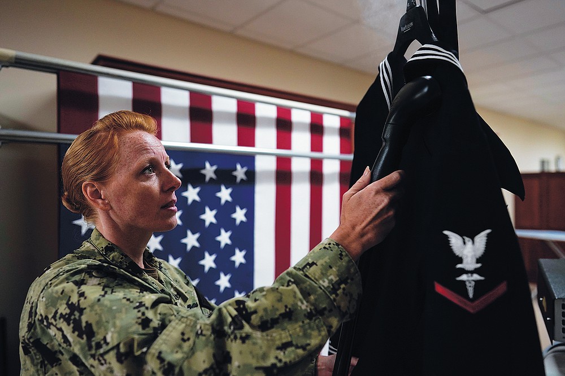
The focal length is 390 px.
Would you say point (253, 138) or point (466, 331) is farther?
point (253, 138)

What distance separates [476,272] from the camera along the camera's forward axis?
1.78 feet

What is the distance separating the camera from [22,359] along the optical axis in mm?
802

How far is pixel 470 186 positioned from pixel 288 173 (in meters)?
1.50

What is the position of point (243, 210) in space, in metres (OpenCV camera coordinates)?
(-0.18, 0.11, 1.86)

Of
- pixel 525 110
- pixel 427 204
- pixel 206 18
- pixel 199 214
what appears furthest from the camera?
pixel 525 110

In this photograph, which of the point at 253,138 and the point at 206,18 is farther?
the point at 206,18

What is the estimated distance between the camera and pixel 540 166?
7133 millimetres

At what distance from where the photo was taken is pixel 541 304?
1.08 meters

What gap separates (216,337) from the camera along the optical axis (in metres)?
0.60

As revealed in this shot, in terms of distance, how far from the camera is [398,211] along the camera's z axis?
71 centimetres

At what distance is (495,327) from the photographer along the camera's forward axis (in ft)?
1.74

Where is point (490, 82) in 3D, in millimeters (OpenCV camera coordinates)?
(2348, -1191, 4461)

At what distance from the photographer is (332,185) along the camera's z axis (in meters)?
2.22

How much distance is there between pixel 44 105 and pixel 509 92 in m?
5.01

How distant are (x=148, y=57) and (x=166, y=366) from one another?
7.56 ft

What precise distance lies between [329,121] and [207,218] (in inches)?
36.8

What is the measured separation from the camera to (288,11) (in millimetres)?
2572

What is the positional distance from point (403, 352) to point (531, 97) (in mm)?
5667

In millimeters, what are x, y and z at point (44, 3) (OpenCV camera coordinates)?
(-1284, -997, 2127)

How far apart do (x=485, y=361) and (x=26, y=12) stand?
2515 millimetres

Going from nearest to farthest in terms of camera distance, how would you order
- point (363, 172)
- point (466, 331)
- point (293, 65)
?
point (466, 331), point (363, 172), point (293, 65)
